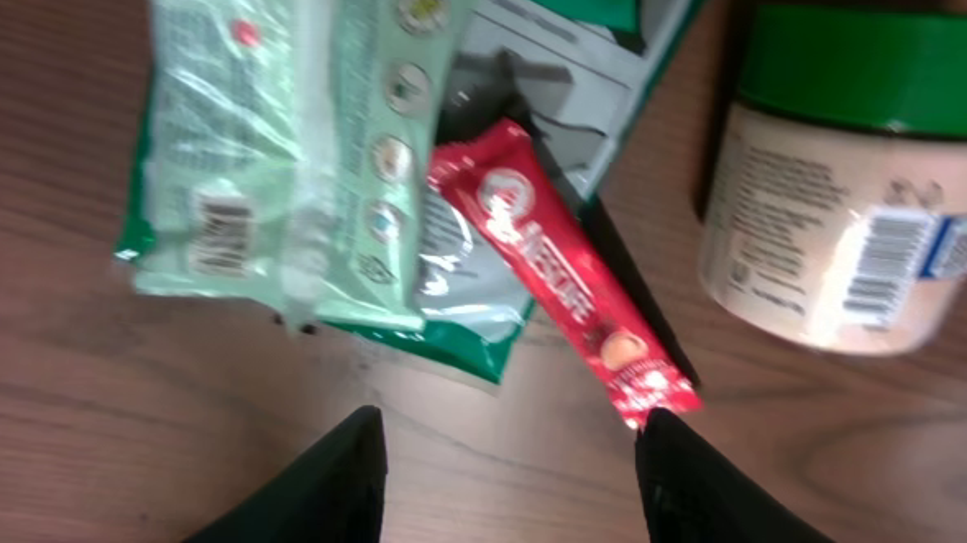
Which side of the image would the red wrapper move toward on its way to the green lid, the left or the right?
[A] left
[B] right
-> B
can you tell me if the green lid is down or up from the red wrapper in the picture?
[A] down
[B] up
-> B
